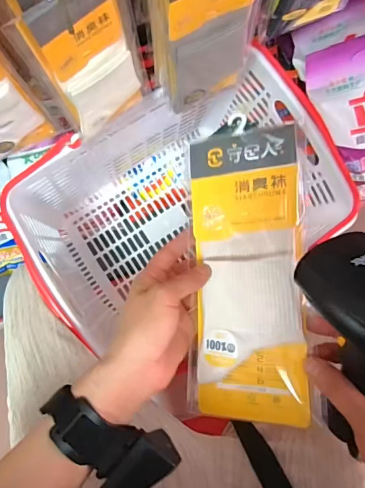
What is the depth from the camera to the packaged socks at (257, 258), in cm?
33.5
